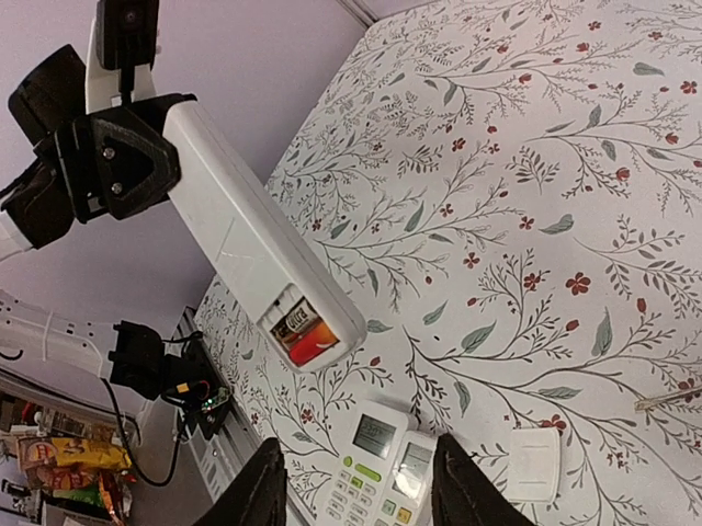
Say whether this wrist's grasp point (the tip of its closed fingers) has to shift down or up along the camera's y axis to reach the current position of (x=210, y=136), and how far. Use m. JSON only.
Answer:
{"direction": "up", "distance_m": 0.104}

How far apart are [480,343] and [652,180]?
0.178m

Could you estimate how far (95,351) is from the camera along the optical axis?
38.5cm

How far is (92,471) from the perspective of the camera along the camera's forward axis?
56.0 centimetres

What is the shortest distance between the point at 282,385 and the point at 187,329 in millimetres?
347

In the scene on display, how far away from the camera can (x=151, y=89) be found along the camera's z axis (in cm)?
20.4

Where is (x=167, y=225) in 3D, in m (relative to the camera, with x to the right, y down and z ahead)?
(-0.336, -0.065, 0.623)

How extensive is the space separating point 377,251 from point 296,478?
24.1 cm

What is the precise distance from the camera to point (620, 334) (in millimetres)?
189

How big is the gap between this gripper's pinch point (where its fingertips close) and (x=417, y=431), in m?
0.190

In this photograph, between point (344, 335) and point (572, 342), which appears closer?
point (344, 335)

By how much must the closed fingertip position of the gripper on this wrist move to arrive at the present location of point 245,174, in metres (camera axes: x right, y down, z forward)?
(-0.044, -0.086, 0.048)

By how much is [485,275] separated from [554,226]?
6.7cm

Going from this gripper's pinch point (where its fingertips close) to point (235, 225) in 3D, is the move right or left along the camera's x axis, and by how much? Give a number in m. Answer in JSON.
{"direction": "left", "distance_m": 0.047}

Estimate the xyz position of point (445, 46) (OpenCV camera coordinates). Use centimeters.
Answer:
(13.1, -30.1, 45.6)

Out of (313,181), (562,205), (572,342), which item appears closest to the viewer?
(572,342)

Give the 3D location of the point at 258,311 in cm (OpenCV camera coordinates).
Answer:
(-4.0, 2.2, 15.6)

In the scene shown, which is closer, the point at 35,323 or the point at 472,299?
the point at 472,299

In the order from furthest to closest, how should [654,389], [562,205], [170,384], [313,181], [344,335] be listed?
1. [313,181]
2. [170,384]
3. [562,205]
4. [654,389]
5. [344,335]

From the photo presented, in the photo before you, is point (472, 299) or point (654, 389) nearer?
point (654, 389)

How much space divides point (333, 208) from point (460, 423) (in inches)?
12.02

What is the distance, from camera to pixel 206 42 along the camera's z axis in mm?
567

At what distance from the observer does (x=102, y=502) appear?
0.601m

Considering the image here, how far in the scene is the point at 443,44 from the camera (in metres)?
0.460

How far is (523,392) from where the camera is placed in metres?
0.219

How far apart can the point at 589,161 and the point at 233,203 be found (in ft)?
0.867

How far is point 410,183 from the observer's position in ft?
1.267
